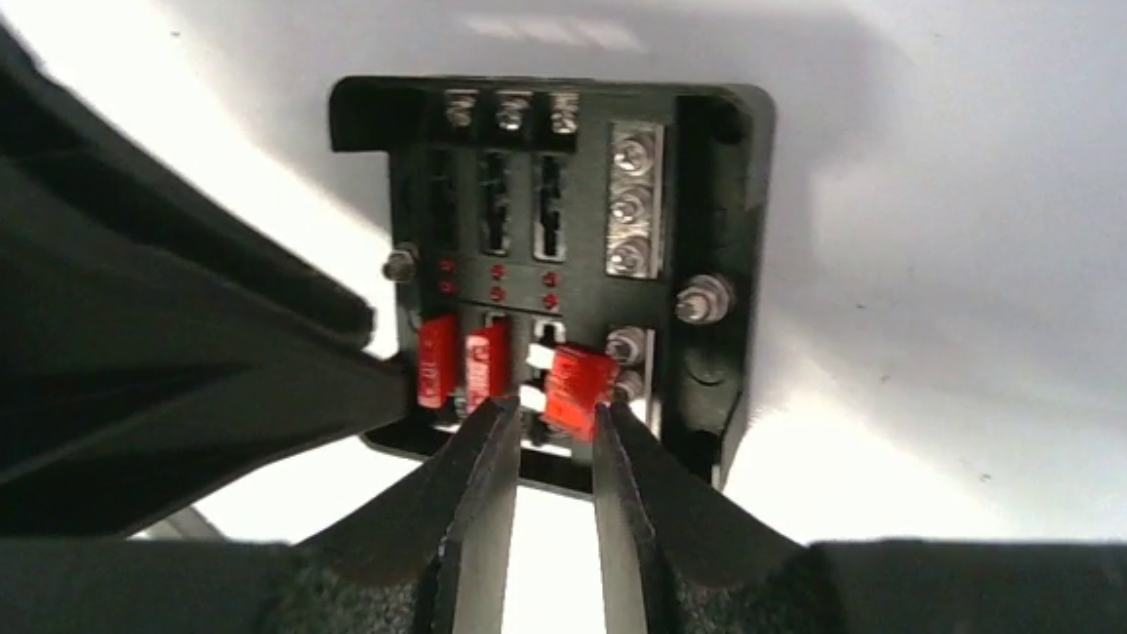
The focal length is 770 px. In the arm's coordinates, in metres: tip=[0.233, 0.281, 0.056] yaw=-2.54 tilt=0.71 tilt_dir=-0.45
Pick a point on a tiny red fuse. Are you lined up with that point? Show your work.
Tiny red fuse: at (583, 377)
Where the gripper would land if lowered vertically: (567, 393)
Error right in the picture ~ 0.004 m
Error up in the picture ~ 0.004 m
Picture right, in the arm's axes = (cos(yaw), sin(yaw)) = (cos(-2.54), sin(-2.54)) = (-0.824, -0.566)
Picture up, in the arm's axes = (-sin(yaw), cos(yaw)) = (0.566, -0.824)
Move = error right * picture right + error up * picture up = 0.004 * (-0.824, -0.566) + 0.004 * (0.566, -0.824) = (-0.001, -0.006) m
Target = tip + move = (0.233, 0.281) + (-0.001, -0.006) = (0.232, 0.275) m
Length of the move = sqrt((-0.001)**2 + (-0.006)**2) = 0.006 m
Lined up (within 0.02 m)? 0.006 < 0.02, so yes
